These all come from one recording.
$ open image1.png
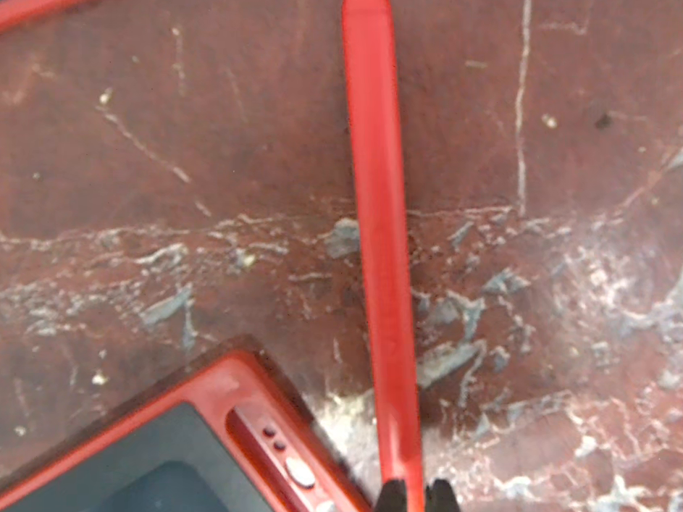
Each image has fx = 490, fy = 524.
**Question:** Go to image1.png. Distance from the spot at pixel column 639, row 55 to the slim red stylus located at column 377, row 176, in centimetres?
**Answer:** Roughly 5.3 centimetres.

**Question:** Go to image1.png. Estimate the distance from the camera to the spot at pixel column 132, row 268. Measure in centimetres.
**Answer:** About 10.9 centimetres from the camera.

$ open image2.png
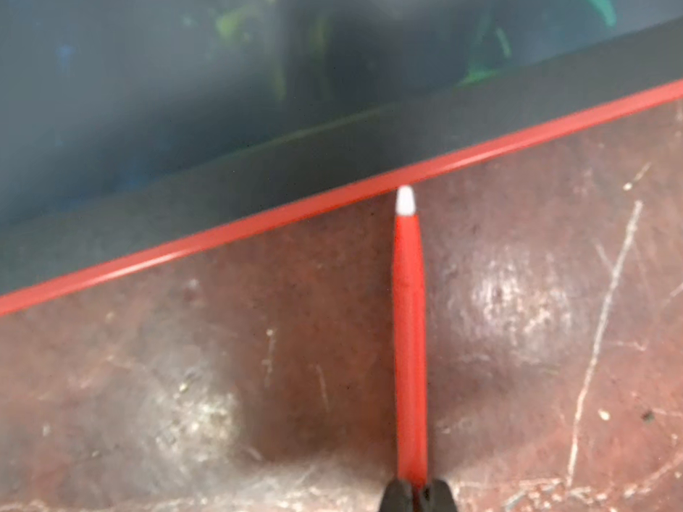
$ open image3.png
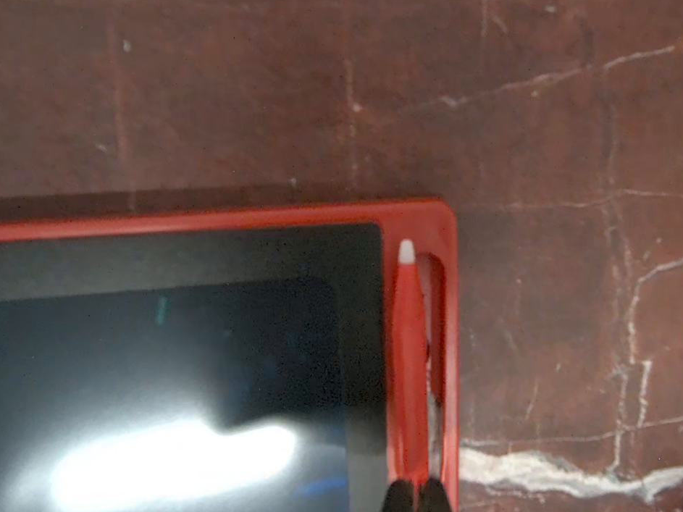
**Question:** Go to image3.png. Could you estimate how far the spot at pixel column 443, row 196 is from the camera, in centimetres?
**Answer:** 9.7 centimetres from the camera.

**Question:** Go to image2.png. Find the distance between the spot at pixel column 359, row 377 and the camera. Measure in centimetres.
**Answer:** I'd say 9.5 centimetres.

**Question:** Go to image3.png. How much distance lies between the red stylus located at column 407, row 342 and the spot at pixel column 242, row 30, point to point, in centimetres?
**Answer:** Best guess: 6.2 centimetres.

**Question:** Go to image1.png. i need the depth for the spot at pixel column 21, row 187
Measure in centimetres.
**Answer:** Estimated at 10.7 centimetres.

